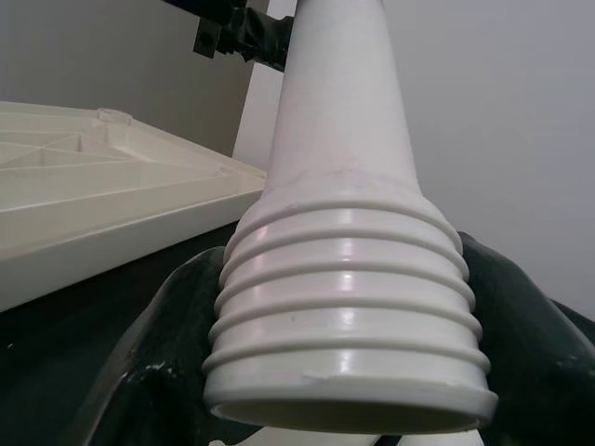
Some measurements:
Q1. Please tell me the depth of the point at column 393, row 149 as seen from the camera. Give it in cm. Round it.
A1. approx. 8 cm

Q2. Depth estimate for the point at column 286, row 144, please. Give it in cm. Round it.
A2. approx. 9 cm

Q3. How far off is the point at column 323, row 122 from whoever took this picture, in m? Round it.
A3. approx. 0.08 m

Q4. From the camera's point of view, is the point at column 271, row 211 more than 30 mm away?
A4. yes

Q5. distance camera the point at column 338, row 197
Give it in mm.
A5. approx. 63 mm

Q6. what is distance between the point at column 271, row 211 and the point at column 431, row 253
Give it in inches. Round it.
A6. approx. 1 in

